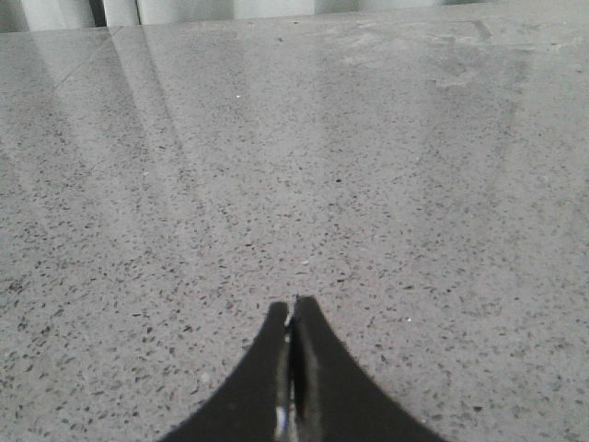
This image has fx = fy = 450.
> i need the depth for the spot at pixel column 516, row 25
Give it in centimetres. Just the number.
50.8
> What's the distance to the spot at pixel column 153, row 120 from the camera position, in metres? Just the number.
0.350
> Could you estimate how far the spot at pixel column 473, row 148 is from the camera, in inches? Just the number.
11.3
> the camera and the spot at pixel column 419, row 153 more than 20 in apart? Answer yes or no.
no
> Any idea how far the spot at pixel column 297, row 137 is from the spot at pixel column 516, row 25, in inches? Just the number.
13.8
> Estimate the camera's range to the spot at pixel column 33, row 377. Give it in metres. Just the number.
0.166
